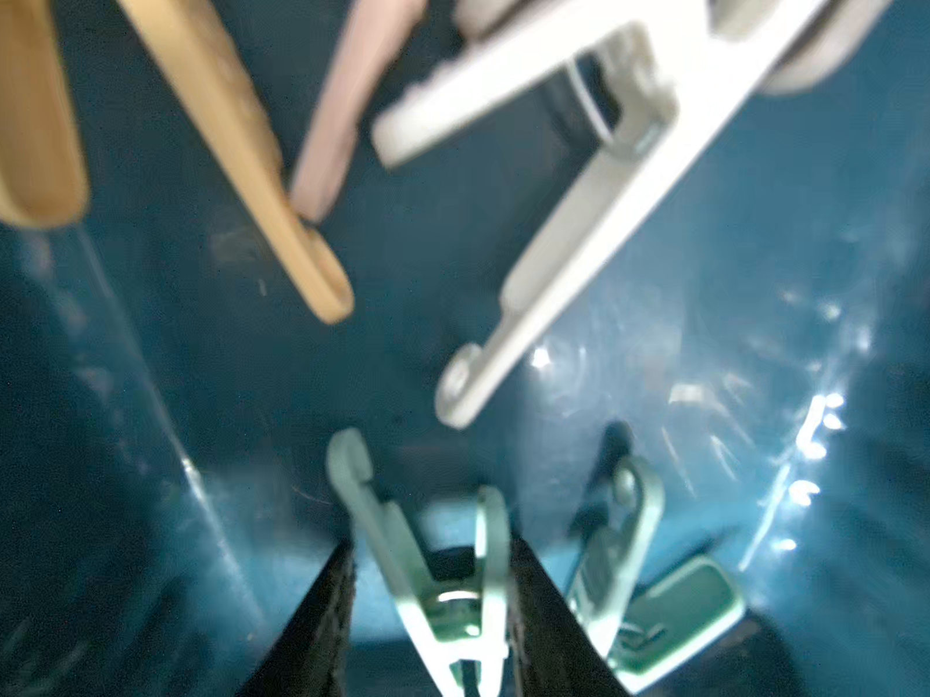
If you covered the left half of this photo with your hand, would most of the bin @ [25, 482] still be visible?

No

Suppose a robot must pull the bin @ [25, 482], not push it, so it ends up further off-centre in the image. Which side of the bin @ [25, 482] should the gripper hold, left or right?

Left

